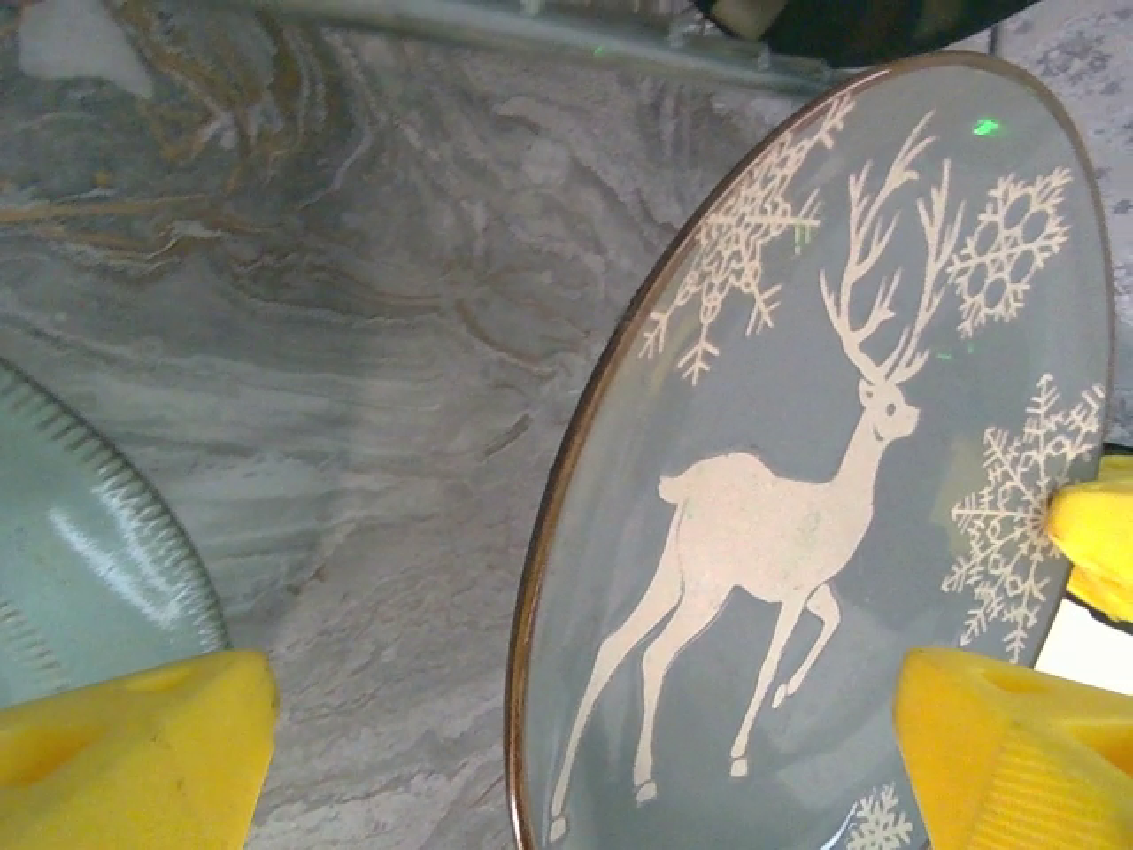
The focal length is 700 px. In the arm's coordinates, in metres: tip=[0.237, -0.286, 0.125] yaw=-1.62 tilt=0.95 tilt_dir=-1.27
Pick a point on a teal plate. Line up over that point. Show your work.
Teal plate: pixel (108, 594)
Spot straight below the gripper: (519, 660)
Gap right in the picture ≈ -0.025 m
Gap up in the picture ≈ -0.003 m
Picture right, in the arm's axes = (cos(yaw), sin(yaw)) = (cos(-1.62), sin(-1.62)) = (-0.049, -0.999)
Picture up, in the arm's axes = (-sin(yaw), cos(yaw)) = (0.999, -0.049)
Move = gap right × picture right + gap up × picture up = -0.025 × (-0.049, -0.999) + (-0.003) × (0.999, -0.049) = (-0.002, 0.025) m
Target = tip + move = (0.237, -0.286) + (-0.002, 0.025) = (0.235, -0.261) m
Distance to move = √((-0.002)² + 0.025²) = 0.025 m
Already lined up (within 0.02 m)? 0.025 ≥ 0.02, so no
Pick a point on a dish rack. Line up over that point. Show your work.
Dish rack: pixel (659, 36)
Spot straight below the gripper: (519, 660)
Gap right in the picture ≈ 0.183 m
Gap up in the picture ≈ 0.157 m
Picture right, in the arm's axes = (cos(yaw), sin(yaw)) = (cos(-1.62), sin(-1.62)) = (-0.049, -0.999)
Picture up, in the arm's axes = (-sin(yaw), cos(yaw)) = (0.999, -0.049)
Move = gap right × picture right + gap up × picture up = 0.183 × (-0.049, -0.999) + 0.157 × (0.999, -0.049) = (0.148, -0.191) m
Target = tip + move = (0.237, -0.286) + (0.148, -0.191) = (0.385, -0.477) m
Distance to move = √(0.148² + (-0.191)²) = 0.242 m
Already lined up (within 0.02 m)? 0.242 ≥ 0.02, so no
